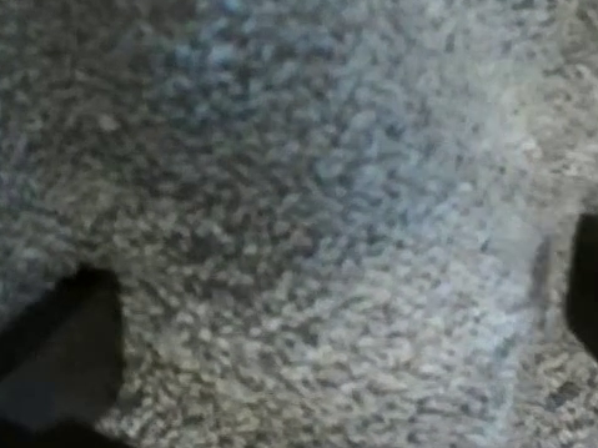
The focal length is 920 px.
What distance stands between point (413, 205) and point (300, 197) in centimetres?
2.1

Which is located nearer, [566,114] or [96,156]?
[96,156]

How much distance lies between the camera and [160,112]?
0.14 m

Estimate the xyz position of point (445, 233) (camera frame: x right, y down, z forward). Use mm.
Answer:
(25, 1, 164)

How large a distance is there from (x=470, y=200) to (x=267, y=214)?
3.7 cm

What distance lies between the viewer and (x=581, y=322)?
0.17 meters

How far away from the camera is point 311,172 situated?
14.8 cm

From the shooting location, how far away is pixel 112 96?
13.3 centimetres

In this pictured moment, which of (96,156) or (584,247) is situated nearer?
(96,156)

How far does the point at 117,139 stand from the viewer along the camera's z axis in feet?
0.45

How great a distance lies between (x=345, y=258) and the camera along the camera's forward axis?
6.24 inches

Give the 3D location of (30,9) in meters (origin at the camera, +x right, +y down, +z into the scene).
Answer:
(-0.037, -0.030, 0.122)

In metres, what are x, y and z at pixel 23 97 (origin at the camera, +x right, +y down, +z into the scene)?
(-0.040, -0.018, 0.128)

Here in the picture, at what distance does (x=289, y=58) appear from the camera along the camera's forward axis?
138 millimetres

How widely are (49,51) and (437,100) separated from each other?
0.210 feet

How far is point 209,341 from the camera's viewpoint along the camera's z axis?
156 millimetres

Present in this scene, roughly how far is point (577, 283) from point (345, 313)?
0.04 meters

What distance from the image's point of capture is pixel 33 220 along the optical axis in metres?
0.14

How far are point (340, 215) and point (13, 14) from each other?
63 millimetres
